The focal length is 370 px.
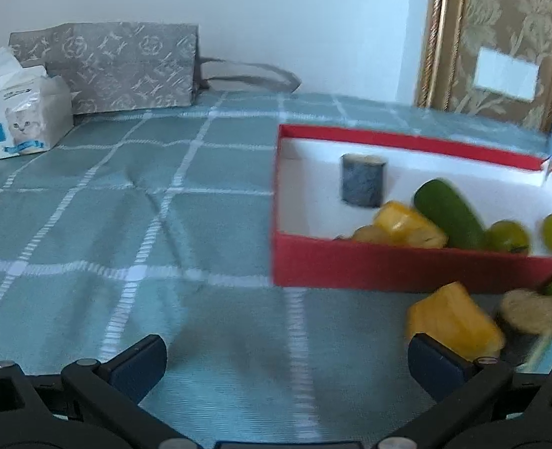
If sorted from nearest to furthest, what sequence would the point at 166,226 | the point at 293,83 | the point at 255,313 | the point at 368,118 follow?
the point at 255,313 → the point at 166,226 → the point at 368,118 → the point at 293,83

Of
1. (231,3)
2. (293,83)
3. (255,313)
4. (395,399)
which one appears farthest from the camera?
(231,3)

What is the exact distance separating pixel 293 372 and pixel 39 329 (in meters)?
0.130

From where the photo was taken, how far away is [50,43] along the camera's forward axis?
1.319ft

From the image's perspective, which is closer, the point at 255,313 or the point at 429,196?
the point at 255,313

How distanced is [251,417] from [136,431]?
8.0 centimetres

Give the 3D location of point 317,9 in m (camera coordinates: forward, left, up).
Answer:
(0.680, -0.081, 0.446)

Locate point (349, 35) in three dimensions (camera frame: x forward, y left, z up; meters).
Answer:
(0.710, -0.151, 0.402)

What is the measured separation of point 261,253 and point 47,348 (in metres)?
0.134

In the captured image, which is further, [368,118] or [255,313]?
[368,118]

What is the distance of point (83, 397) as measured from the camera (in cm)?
7.2

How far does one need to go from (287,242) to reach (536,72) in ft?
2.741

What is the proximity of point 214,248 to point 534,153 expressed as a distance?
536 millimetres

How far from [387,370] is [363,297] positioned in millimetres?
49

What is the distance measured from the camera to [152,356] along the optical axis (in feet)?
0.401

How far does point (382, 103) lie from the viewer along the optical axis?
617 mm

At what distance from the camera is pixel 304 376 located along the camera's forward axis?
0.151 m

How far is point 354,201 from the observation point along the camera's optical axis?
0.907 ft

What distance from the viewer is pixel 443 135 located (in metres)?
0.489

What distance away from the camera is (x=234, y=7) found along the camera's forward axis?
2.204 feet

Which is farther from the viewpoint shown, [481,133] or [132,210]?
[481,133]

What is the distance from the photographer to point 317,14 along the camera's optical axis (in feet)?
2.251

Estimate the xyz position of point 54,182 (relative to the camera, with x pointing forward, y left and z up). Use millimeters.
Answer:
(294, 199, 41)
